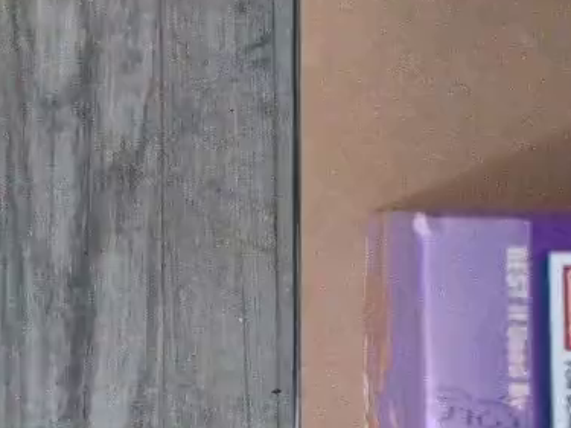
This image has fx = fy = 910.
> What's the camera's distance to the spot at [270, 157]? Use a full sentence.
The range from the camera to the spot at [270, 157] is 37.9 cm.
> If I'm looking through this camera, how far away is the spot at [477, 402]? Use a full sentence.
The camera sees the spot at [477, 402] at a depth of 10.6 cm.
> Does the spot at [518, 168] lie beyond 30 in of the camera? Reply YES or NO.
NO
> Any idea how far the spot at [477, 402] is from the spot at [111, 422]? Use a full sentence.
The distance from the spot at [477, 402] to the spot at [111, 422] is 30.1 cm.
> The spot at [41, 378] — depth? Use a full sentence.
In camera coordinates, the spot at [41, 378] has a depth of 38.7 cm.
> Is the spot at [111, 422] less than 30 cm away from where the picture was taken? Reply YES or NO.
NO
